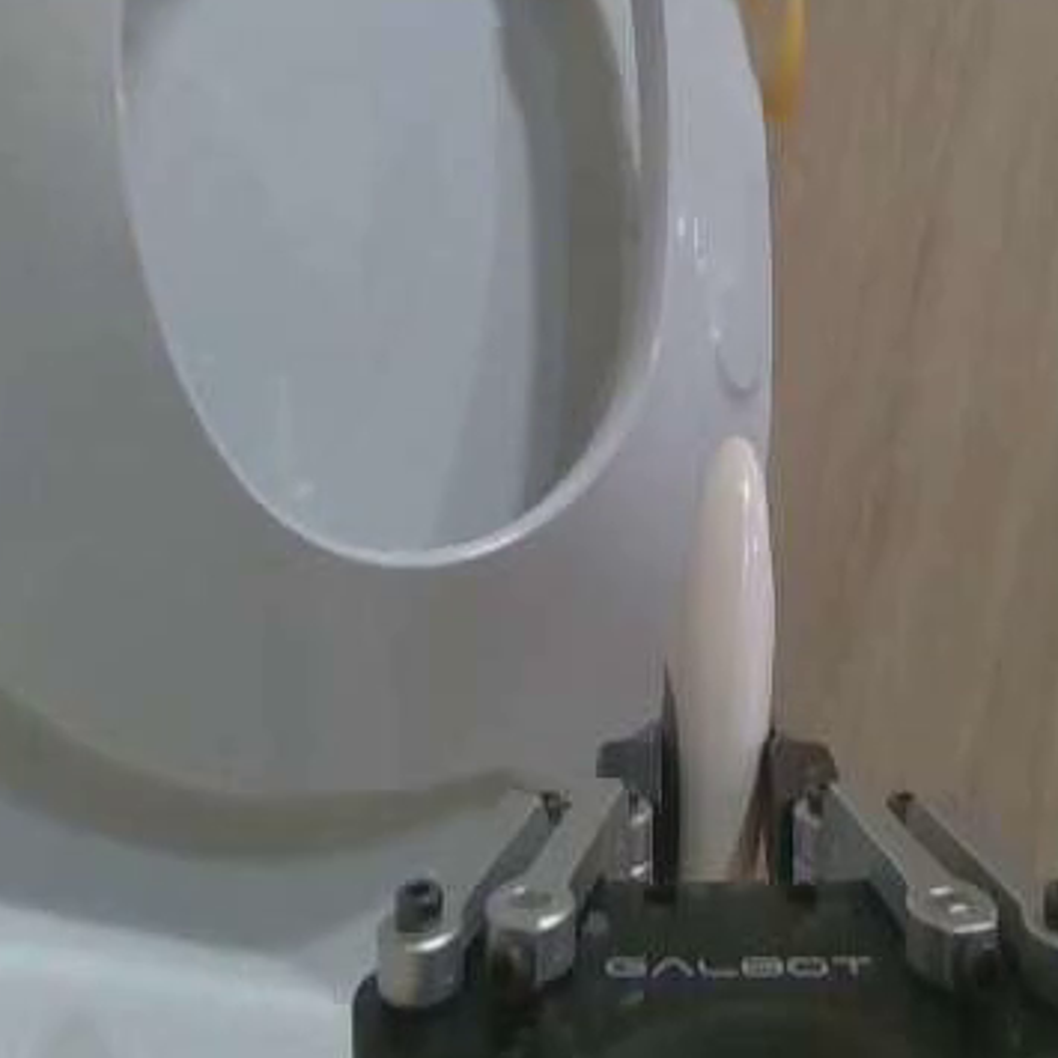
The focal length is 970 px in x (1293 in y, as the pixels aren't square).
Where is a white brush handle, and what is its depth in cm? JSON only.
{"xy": [722, 657], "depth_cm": 19.4}
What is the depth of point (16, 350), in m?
0.237
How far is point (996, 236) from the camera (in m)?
0.783
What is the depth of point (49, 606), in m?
0.256
